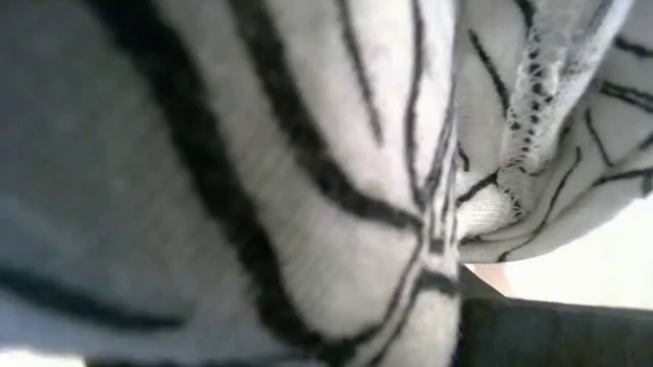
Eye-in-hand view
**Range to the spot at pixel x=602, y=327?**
The spot at pixel x=602, y=327 sits about 1.4 inches away.

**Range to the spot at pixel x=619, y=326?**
The spot at pixel x=619, y=326 sits about 1.4 inches away.

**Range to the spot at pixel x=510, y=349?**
The spot at pixel x=510, y=349 sits about 1.6 inches away.

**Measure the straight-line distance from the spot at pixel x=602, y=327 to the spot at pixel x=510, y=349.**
0.4 inches

